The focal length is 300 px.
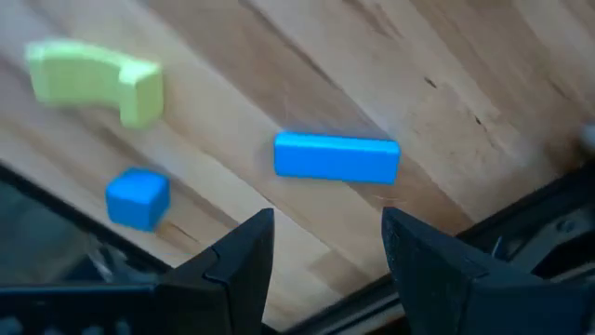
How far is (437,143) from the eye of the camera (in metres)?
0.194

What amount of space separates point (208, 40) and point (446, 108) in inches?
5.79

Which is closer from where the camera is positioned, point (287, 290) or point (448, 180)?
point (448, 180)

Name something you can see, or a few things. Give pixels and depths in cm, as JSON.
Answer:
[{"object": "blue bar", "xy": [337, 155], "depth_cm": 18.4}, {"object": "small blue cube", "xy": [137, 197], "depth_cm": 20.4}, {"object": "yellow-green arch", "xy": [96, 79], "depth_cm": 17.4}]

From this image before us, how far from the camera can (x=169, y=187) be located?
0.235 m

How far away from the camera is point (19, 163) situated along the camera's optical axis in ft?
0.789

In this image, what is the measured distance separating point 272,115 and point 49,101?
13.5cm

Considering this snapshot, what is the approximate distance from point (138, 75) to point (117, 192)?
87 mm

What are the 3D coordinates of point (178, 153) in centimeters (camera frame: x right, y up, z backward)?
(-9.0, 1.1, -21.8)

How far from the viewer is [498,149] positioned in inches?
7.52

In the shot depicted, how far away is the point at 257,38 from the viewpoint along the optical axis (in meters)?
0.171

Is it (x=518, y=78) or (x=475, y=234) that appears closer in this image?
(x=518, y=78)

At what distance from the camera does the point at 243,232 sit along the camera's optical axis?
0.084 m

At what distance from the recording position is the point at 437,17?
0.512 feet

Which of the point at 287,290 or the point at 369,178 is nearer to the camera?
the point at 369,178

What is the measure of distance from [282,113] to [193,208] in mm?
115

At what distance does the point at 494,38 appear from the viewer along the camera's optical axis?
0.520 feet

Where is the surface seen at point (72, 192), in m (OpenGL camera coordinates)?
(-0.195, -0.020, -0.251)
